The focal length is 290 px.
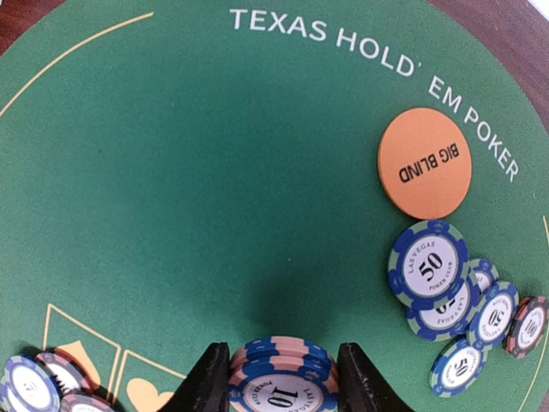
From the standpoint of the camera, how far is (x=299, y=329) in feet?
0.375

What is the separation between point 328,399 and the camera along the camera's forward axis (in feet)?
0.199

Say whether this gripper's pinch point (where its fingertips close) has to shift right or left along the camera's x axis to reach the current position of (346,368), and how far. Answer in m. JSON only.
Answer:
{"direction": "right", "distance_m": 0.018}

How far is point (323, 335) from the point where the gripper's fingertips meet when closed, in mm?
29

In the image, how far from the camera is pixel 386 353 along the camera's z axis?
11.8 centimetres

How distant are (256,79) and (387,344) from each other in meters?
0.130

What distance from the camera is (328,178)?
0.113 metres

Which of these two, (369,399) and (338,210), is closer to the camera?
(369,399)

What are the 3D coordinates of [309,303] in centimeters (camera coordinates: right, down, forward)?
(1.2, 4.1, 11.4)

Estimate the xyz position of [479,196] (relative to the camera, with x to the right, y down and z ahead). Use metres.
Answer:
(0.099, -0.003, 0.119)

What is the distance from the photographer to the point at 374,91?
0.114 meters

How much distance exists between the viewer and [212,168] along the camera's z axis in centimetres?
10.9

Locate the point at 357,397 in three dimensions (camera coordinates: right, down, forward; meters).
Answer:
(0.021, 0.051, 0.064)

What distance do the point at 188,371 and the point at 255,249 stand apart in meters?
0.065

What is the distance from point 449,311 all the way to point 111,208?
6.15 inches

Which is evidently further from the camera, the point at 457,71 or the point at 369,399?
the point at 457,71

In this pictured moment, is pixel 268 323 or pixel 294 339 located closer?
pixel 294 339

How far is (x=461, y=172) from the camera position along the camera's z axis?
11.6cm

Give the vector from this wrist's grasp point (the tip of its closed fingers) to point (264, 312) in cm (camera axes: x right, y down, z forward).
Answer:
(-0.7, -1.0, 2.1)

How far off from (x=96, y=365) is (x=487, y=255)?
0.203m

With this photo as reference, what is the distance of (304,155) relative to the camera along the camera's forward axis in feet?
0.368

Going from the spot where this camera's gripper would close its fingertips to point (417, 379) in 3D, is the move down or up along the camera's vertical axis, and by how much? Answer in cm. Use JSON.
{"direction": "down", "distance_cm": 3.7}

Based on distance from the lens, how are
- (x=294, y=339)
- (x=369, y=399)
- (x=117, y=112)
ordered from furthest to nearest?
(x=117, y=112) > (x=294, y=339) > (x=369, y=399)

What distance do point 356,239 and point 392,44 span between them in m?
0.091

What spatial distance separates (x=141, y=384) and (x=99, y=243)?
69 millimetres

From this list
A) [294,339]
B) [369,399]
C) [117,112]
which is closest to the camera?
[369,399]

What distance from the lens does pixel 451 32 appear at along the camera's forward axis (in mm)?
116
